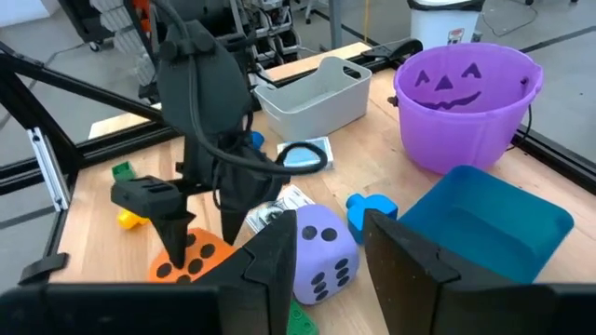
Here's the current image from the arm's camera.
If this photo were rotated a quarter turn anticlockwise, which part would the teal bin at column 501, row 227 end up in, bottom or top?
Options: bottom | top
top
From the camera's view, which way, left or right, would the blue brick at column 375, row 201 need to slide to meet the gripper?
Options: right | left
left
